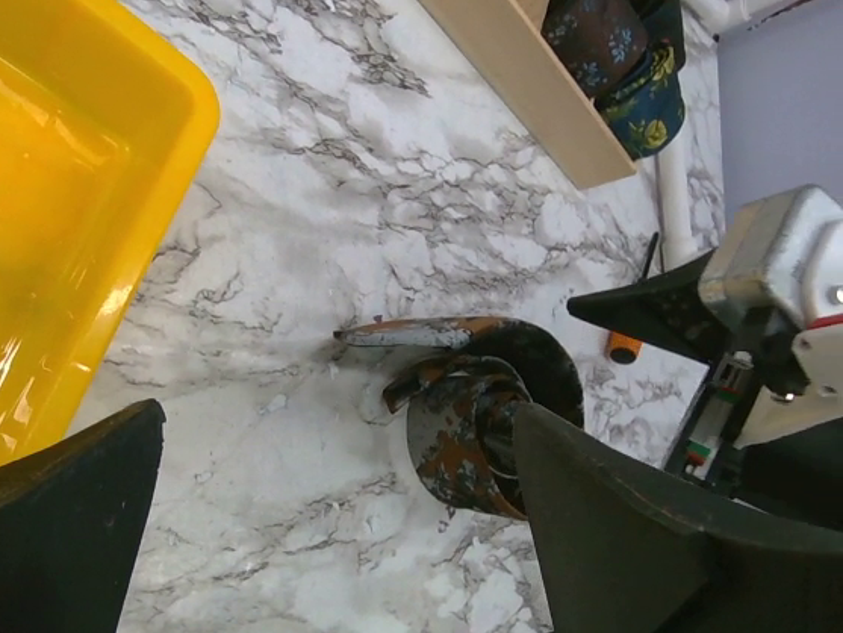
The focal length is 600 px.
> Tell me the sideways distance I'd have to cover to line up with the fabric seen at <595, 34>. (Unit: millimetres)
170 millimeters right.
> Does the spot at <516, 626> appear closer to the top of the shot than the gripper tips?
No.
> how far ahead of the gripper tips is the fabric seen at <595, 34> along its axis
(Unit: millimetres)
348 millimeters.
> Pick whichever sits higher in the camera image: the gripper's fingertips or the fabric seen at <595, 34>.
The fabric seen at <595, 34>.
